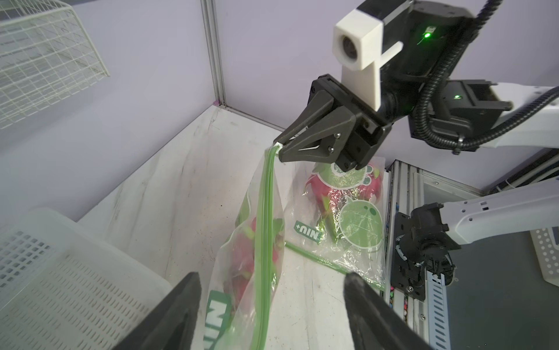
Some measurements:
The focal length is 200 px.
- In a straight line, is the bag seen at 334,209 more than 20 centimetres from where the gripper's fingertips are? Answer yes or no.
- yes
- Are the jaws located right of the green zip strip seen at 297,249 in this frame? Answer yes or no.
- no
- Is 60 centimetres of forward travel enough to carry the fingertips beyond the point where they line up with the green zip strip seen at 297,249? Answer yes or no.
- yes
